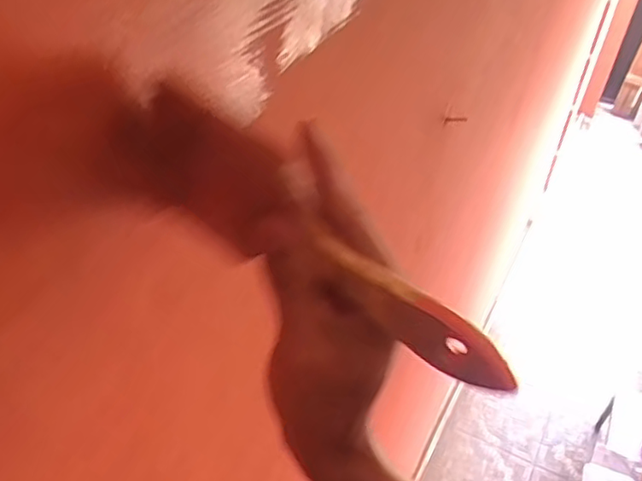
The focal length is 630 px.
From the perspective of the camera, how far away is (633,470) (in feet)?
7.579

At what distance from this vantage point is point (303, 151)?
10.51 inches

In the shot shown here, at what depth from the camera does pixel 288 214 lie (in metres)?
0.265

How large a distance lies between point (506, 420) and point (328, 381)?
2.740 m

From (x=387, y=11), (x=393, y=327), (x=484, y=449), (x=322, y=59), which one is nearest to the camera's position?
(x=393, y=327)

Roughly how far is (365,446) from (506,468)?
2.672 metres

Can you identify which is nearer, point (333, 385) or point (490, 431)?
point (333, 385)

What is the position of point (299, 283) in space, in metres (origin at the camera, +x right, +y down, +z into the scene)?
(-0.009, 0.019, 0.270)

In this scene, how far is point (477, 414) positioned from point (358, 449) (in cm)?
265.2

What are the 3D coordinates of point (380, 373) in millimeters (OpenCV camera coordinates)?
(26, 58, 274)

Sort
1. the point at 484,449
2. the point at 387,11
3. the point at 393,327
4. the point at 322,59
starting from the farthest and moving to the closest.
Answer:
the point at 484,449
the point at 322,59
the point at 387,11
the point at 393,327

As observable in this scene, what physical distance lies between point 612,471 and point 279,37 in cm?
236.6

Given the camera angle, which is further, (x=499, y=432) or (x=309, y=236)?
(x=499, y=432)

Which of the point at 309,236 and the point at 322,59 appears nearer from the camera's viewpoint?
the point at 309,236

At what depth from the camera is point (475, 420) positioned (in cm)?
276.4

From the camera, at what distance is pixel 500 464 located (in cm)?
269.8

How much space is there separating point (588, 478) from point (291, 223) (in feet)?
7.703

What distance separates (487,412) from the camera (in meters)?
2.763

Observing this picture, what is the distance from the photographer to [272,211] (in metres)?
0.270

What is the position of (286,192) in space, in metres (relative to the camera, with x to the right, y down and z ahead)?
(-0.015, -0.020, 0.266)

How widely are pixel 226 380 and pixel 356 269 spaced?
236 mm

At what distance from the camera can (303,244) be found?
0.263m

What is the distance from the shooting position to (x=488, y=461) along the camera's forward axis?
2.690 m
